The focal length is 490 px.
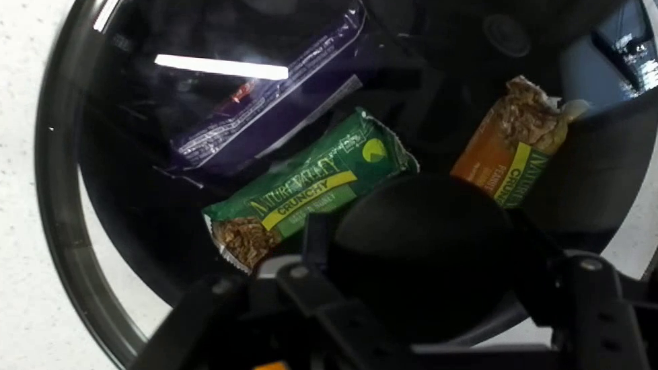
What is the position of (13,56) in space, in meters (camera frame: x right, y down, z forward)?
(-0.176, -0.072, 0.273)

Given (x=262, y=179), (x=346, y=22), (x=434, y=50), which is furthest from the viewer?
(x=262, y=179)

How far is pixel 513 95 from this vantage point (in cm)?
27.0

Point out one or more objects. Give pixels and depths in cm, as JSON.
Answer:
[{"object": "green-wrapped bar", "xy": [320, 185], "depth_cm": 28.4}, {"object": "orange-wrapped bar", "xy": [502, 144], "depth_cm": 27.3}, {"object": "purple-wrapped bar", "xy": [273, 103], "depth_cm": 25.3}]

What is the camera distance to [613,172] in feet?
0.867

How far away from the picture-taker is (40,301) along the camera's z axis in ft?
1.198

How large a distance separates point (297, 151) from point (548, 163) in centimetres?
14.5

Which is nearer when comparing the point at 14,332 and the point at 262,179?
the point at 262,179

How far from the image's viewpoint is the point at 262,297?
11.9 centimetres

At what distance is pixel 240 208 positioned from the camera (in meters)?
0.295

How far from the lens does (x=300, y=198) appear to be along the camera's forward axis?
28.8 centimetres

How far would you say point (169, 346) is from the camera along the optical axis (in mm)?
95

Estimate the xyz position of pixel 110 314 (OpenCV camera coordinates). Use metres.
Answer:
(-0.099, 0.058, 0.221)

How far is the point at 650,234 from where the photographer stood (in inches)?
13.17

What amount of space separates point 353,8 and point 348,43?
2.0cm

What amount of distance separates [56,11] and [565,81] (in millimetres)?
272

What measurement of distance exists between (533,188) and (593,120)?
0.161ft
